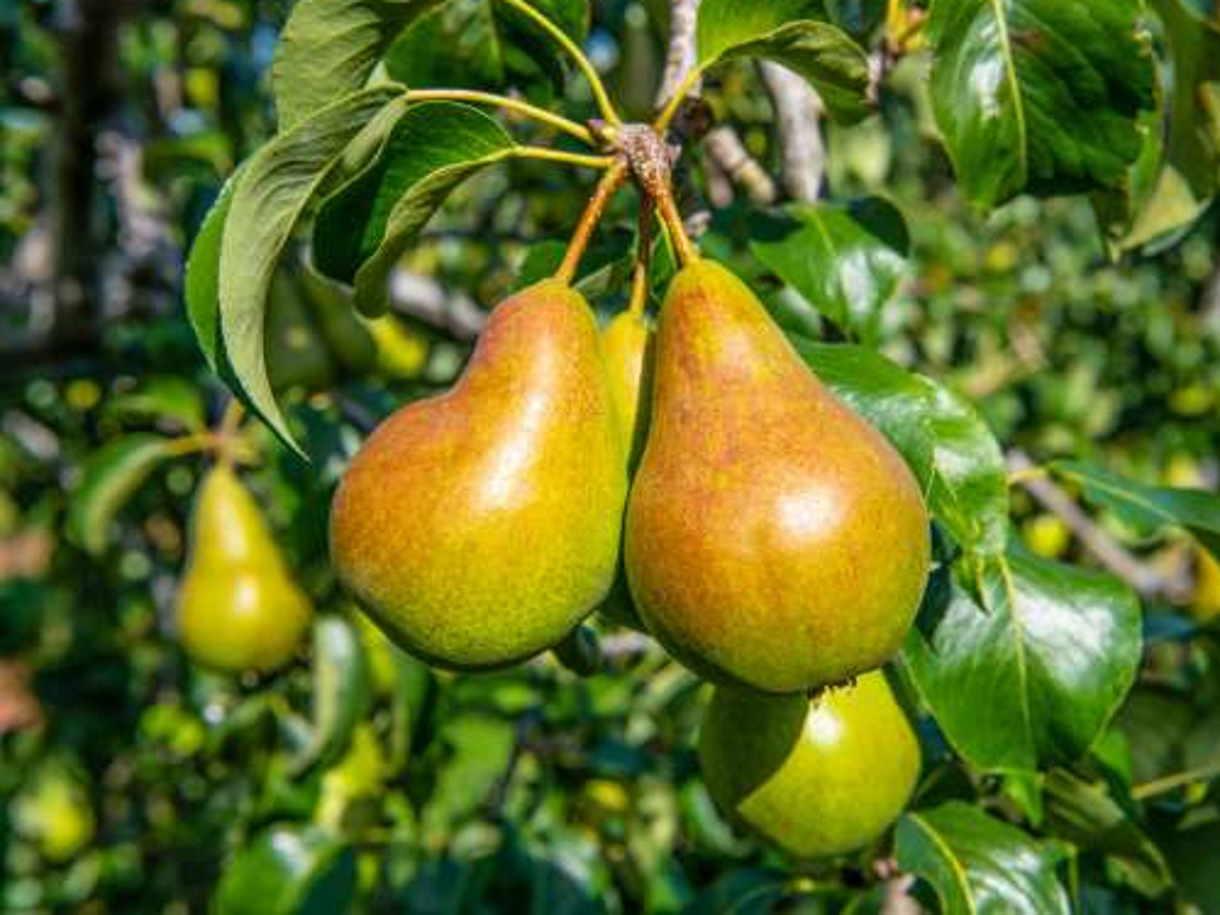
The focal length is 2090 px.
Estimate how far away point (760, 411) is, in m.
0.474
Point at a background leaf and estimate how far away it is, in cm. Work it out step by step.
Location: (925, 440)
Edges: (803, 340), (1004, 547)
Apparent size = sqrt((1004 - 803)^2 + (547 - 340)^2) = 289 px
True size: about 7.4 cm
Depth = focal length * true size / apparent size = 2090 * 7.4 / 289 = 53.5 cm
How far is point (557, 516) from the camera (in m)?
0.473
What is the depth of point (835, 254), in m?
0.591
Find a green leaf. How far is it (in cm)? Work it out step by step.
Location: (269, 237)
Edges: (240, 394), (347, 96)
Apparent size = sqrt((347 - 240)^2 + (394 - 96)^2) = 317 px
True size: about 7.5 cm
Depth = focal length * true size / apparent size = 2090 * 7.5 / 317 = 49.4 cm
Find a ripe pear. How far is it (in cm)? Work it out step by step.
Location: (767, 506)
Edges: (689, 267), (825, 681)
Apparent size = sqrt((825 - 689)^2 + (681 - 267)^2) = 436 px
True size: about 9.7 cm
Depth = focal length * true size / apparent size = 2090 * 9.7 / 436 = 46.5 cm
